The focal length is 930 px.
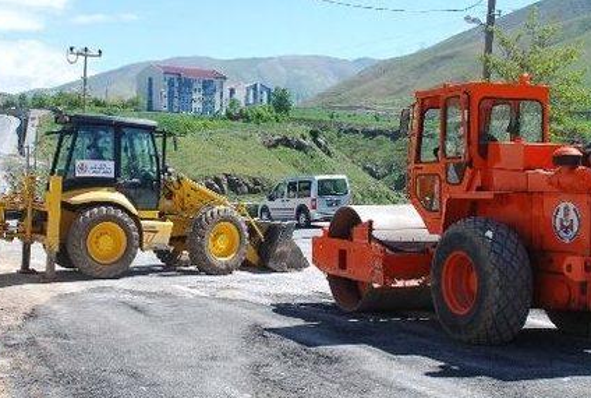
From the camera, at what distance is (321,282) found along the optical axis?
16.1m

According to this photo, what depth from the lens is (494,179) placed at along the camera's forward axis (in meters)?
10.3

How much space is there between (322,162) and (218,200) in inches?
1971

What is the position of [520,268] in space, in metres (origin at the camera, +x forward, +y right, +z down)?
(9.27, 2.22, 0.69)

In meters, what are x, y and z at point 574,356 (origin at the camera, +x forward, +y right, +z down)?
(9.39, 2.79, 1.58)

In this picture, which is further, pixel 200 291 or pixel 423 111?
pixel 200 291

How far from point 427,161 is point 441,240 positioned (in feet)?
5.13

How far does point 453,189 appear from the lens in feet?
35.5

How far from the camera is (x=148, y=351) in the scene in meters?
9.37

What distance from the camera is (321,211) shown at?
1354 inches

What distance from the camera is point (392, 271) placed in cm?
1107

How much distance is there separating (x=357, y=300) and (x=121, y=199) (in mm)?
5752

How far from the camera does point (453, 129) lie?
1100 cm

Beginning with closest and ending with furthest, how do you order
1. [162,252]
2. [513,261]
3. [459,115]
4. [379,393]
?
[379,393] → [513,261] → [459,115] → [162,252]

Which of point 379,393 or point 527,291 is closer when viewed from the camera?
point 379,393

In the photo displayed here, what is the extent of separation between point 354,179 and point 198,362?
179ft

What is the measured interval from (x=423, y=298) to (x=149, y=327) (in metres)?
3.44

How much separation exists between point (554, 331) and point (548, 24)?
25118 mm

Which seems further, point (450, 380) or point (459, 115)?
point (459, 115)

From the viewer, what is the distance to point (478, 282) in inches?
373

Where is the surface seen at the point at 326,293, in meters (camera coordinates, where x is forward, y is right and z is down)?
(14.46, 0.49, 1.48)

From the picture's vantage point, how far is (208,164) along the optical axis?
2265 inches

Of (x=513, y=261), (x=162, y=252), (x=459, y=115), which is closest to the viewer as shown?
(x=513, y=261)
